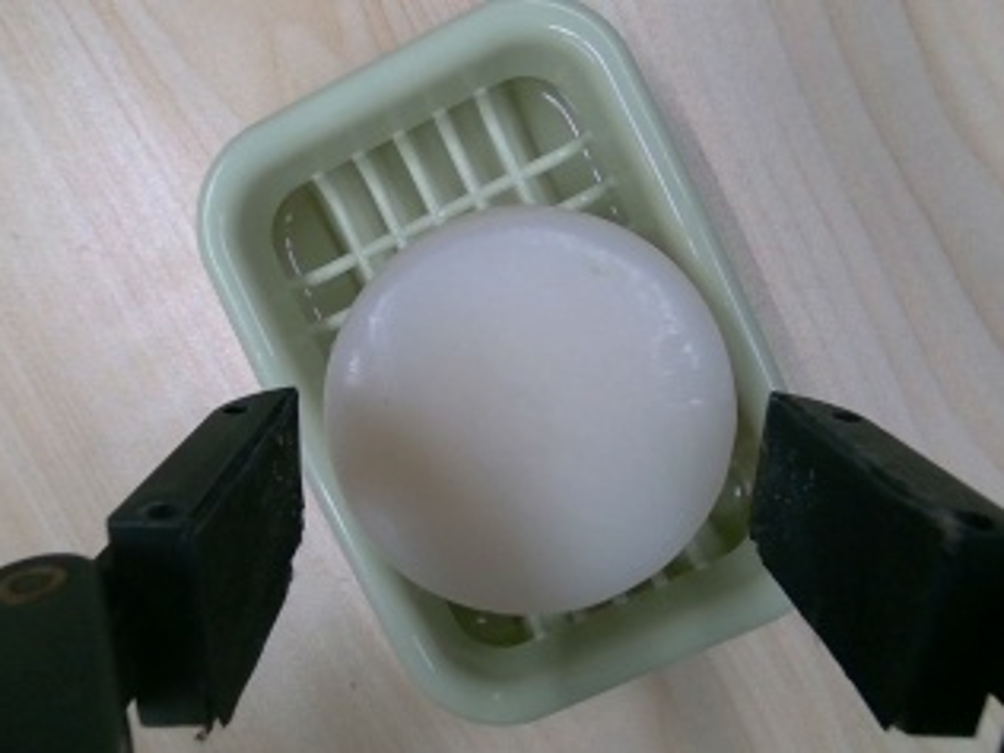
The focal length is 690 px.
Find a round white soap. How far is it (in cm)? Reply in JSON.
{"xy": [529, 430], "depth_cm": 10.2}
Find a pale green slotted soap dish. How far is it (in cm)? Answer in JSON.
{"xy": [265, 176], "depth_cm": 12.2}
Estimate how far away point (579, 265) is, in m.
0.100
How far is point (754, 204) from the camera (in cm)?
14.8
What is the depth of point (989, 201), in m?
0.145
